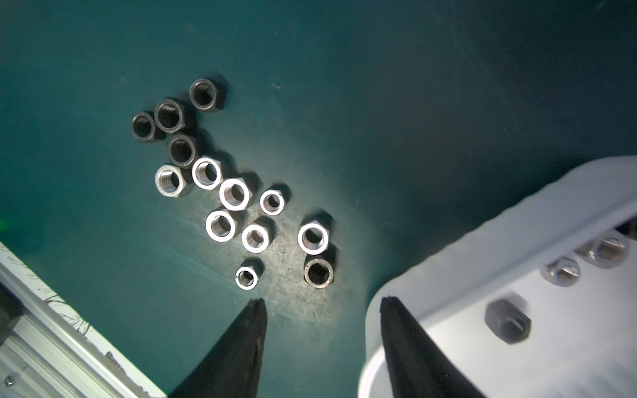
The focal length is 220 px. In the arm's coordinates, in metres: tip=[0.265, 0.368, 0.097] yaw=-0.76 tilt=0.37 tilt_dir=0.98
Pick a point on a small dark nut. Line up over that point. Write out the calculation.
Small dark nut: pixel (144, 130)
Going straight down, the gripper lands at: (330, 252)
Offset right in the image: about -0.144 m
Offset up in the image: about 0.088 m
Image right, in the arm's axes = (cos(yaw), sin(yaw)) = (cos(-0.76), sin(-0.76)) = (0.725, -0.689)
Image up, in the arm's axes = (-sin(yaw), cos(yaw)) = (0.689, 0.725)
Move = offset right * image right + offset up * image up = -0.144 * (0.725, -0.689) + 0.088 * (0.689, 0.725) = (-0.044, 0.163) m
New position = tip + move = (0.265, 0.368) + (-0.044, 0.163) = (0.221, 0.531) m
Distance to move = sqrt((-0.044)^2 + 0.163^2) = 0.169 m
Lined up to begin with (within 0.02 m)? 0.169 >= 0.02, so no
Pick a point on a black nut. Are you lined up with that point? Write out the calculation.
Black nut: pixel (507, 321)
Going straight down, the gripper lands at: (330, 252)
Offset right in the image: about 0.136 m
Offset up in the image: about -0.046 m
Image right, in the arm's axes = (cos(yaw), sin(yaw)) = (cos(-0.76), sin(-0.76)) = (0.725, -0.689)
Image up, in the arm's axes = (-sin(yaw), cos(yaw)) = (0.689, 0.725)
Move = offset right * image right + offset up * image up = 0.136 * (0.725, -0.689) + (-0.046) * (0.689, 0.725) = (0.067, -0.127) m
New position = tip + move = (0.265, 0.368) + (0.067, -0.127) = (0.332, 0.241) m
Distance to move = sqrt(0.067^2 + (-0.127)^2) = 0.144 m
Lined up (within 0.02 m)? 0.144 >= 0.02, so no
